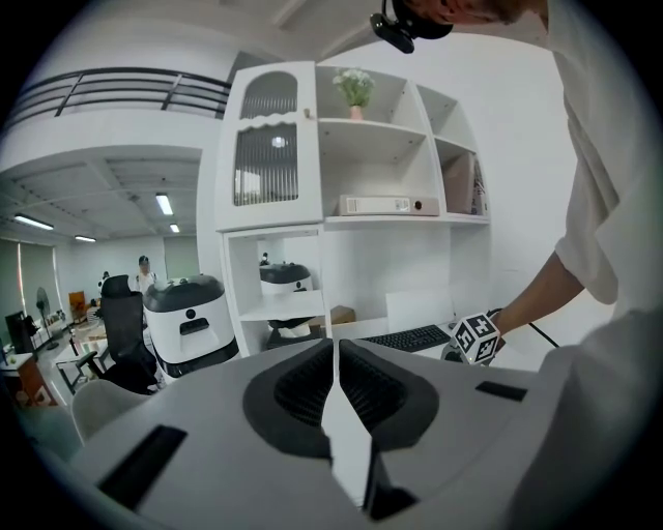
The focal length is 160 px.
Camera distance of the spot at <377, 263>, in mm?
I'd say 1109 mm.
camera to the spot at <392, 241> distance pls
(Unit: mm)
Roughly 1010 mm.
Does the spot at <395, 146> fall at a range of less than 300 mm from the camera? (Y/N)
N.
